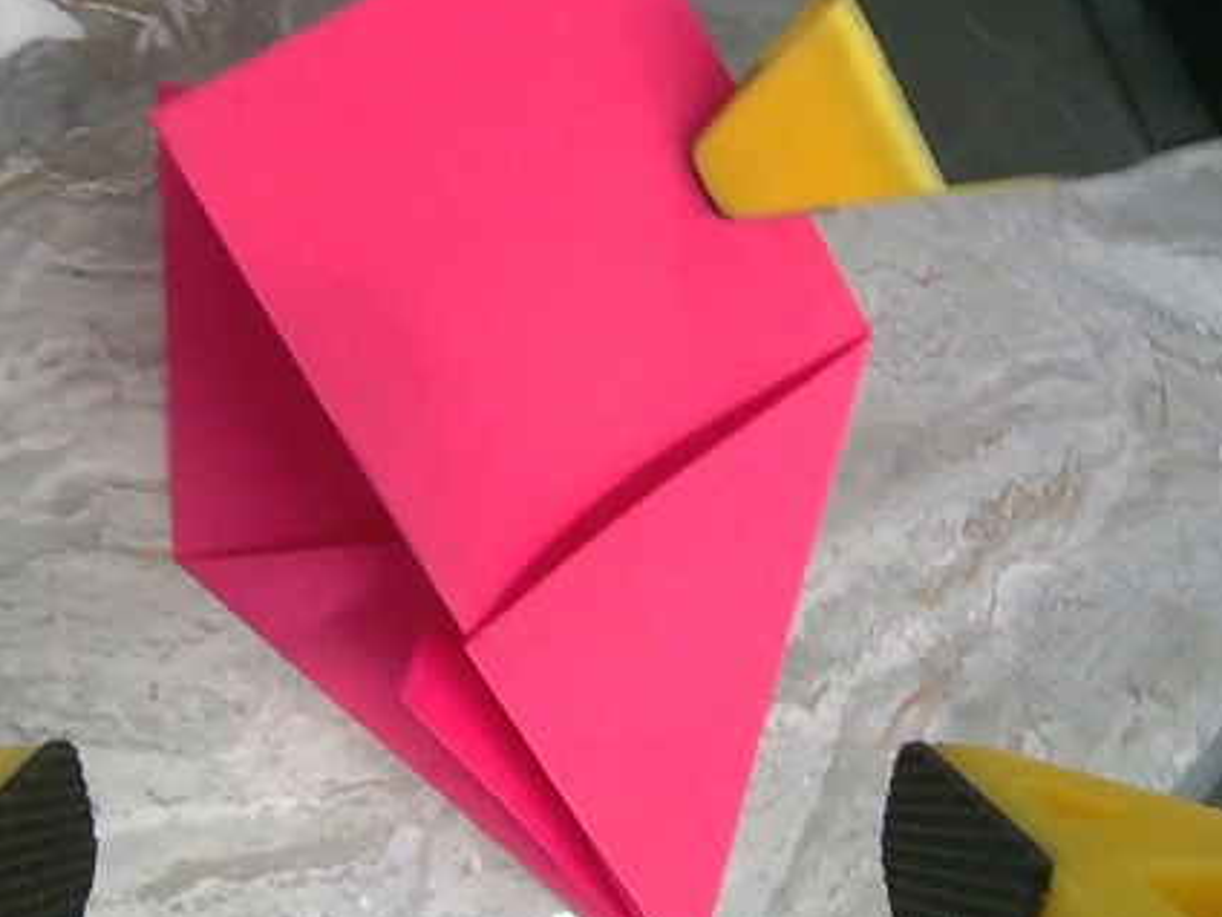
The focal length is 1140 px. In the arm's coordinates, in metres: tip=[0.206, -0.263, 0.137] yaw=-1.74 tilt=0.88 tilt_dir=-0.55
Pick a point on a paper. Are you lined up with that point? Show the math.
Paper: at (511, 408)
Going straight down, the gripper lands at: (204, 802)
Gap right in the image ≈ 0.036 m
Gap up in the image ≈ 0.062 m
Image right, in the arm's axes = (cos(yaw), sin(yaw)) = (cos(-1.74), sin(-1.74)) = (-0.168, -0.986)
Image up, in the arm's axes = (-sin(yaw), cos(yaw)) = (0.986, -0.168)
Move = gap right × image right + gap up × image up = 0.036 × (-0.168, -0.986) + 0.062 × (0.986, -0.168) = (0.055, -0.046) m
New position = tip + move = (0.206, -0.263) + (0.055, -0.046) = (0.261, -0.309) m
Length of the move = √(0.055² + (-0.046)²) = 0.072 m
Lined up (within 0.02 m)? 0.072 ≥ 0.02, so no
